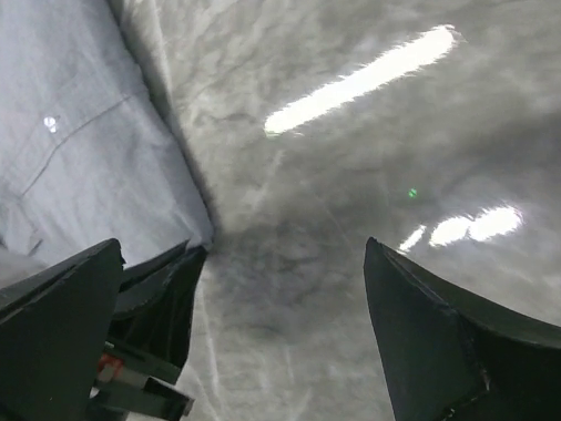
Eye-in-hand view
Question: fingertips to the cloth at pixel (71, 163), forward component along the approach axis only?
Answer: Approximately 141 mm.

Question: How far should the hand move laterally to line up with the cloth at pixel (71, 163)?
Answer: Left by 131 mm.

